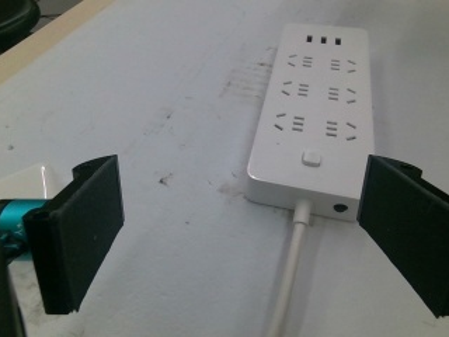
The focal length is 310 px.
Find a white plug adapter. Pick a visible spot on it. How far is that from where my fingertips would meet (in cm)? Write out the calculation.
Where the fingertips would meet: pixel (239, 188), depth ≈ 11.4 cm
White plug adapter: pixel (313, 146), depth ≈ 22.3 cm
Forward = object depth − fingertip depth = 22.3 − 11.4 = 10.9 cm
Right of the fingertips ≈ 6.4 cm
Down from the fingertips ≈ -2.4 cm
Distance = √(forward² + right² + down²) = √(10.9² + 6.4² + (-2.4)²) = 12.9 cm
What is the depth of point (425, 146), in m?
0.255
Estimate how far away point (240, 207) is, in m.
0.230
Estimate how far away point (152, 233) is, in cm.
22.0
